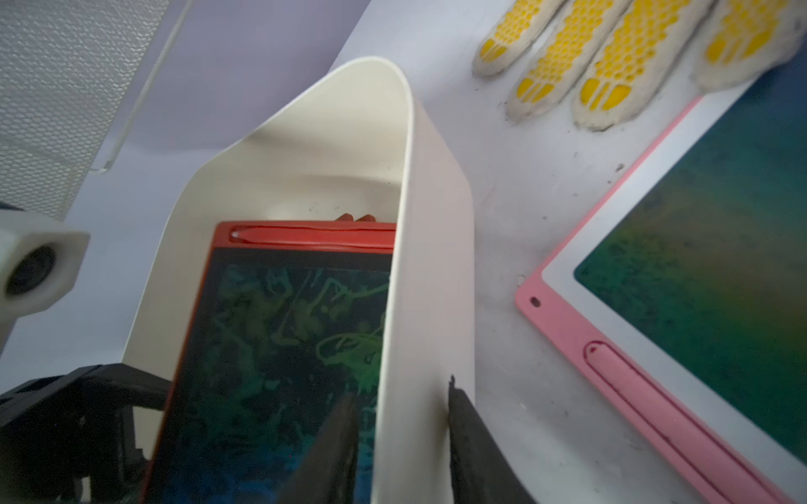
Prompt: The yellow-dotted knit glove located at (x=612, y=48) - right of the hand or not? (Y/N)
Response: Y.

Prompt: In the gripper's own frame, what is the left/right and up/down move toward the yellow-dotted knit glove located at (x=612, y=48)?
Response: It's 10cm right and 11cm up.

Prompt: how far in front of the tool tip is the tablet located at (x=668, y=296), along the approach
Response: That'd be 2cm.

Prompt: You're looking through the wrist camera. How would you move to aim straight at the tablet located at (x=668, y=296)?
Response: You'd go 10cm right and 3cm up.

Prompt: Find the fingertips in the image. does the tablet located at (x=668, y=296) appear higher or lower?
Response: In the image, the tablet located at (x=668, y=296) appears higher than the fingertips.

